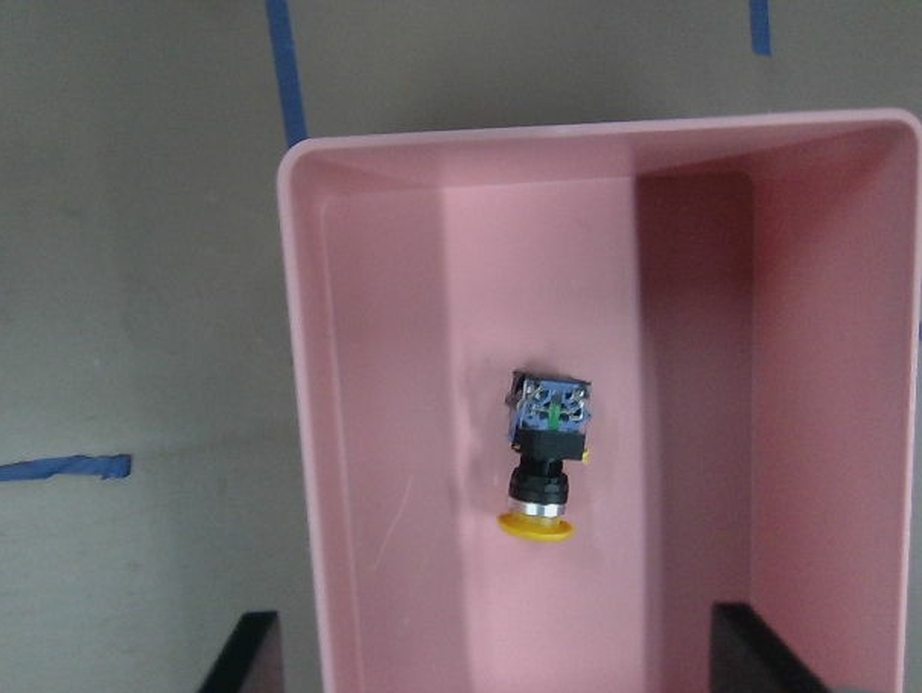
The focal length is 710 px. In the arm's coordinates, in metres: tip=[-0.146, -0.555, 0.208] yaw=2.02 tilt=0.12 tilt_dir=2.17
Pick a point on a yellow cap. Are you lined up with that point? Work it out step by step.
Yellow cap: pixel (524, 526)
Spot straight below the gripper: (417, 444)
Error right in the picture ≈ 0.047 m
Error up in the picture ≈ -0.036 m
Picture right, in the arm's axes = (cos(yaw), sin(yaw)) = (cos(2.02), sin(2.02)) = (-0.434, 0.901)
Picture up, in the arm's axes = (-sin(yaw), cos(yaw)) = (-0.901, -0.434)
Move = error right · picture right + error up · picture up = 0.047 · (-0.434, 0.901) + (-0.036) · (-0.901, -0.434) = (0.012, 0.058) m
Goal = tip + move = (-0.146, -0.555) + (0.012, 0.058) = (-0.134, -0.497) m
Length of the move = √(0.012² + 0.058²) = 0.059 m
Lined up (within 0.02 m)? 0.059 ≥ 0.02, so no
